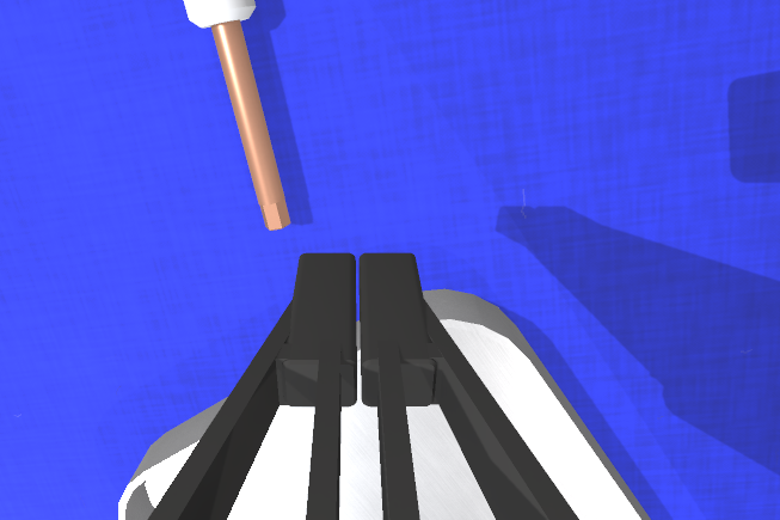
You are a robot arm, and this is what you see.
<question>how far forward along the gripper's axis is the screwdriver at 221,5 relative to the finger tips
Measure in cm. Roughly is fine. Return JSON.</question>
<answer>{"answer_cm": 8}</answer>
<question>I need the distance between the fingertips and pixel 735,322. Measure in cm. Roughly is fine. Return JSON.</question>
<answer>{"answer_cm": 18}</answer>
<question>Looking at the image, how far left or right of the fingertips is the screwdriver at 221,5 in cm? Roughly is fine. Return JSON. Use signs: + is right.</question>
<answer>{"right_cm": -4}</answer>
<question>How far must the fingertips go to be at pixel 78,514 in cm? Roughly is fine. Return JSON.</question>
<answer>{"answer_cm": 25}</answer>
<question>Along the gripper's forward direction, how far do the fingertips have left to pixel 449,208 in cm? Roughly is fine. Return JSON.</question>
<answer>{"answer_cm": 8}</answer>
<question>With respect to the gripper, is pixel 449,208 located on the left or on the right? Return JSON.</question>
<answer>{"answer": "right"}</answer>
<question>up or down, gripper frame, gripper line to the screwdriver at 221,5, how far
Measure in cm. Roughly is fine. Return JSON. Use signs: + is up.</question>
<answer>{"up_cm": 4}</answer>
